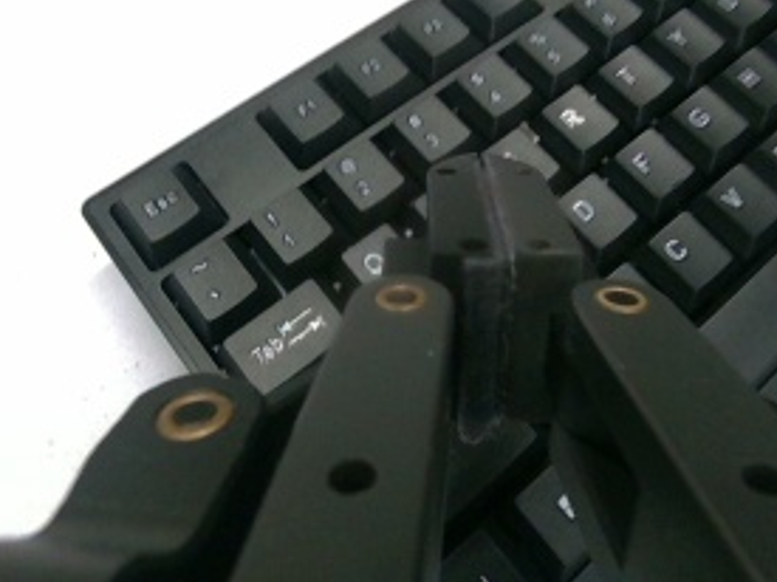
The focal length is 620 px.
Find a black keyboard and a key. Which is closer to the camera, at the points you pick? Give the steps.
Black keyboard: pixel (752, 86), depth ≈ 14.4 cm
Key: pixel (286, 334), depth ≈ 11.9 cm
Depths: 11.9 < 14.4
Closer: key
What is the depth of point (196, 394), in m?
0.06
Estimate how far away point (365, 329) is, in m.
0.07
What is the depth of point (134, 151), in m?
0.16
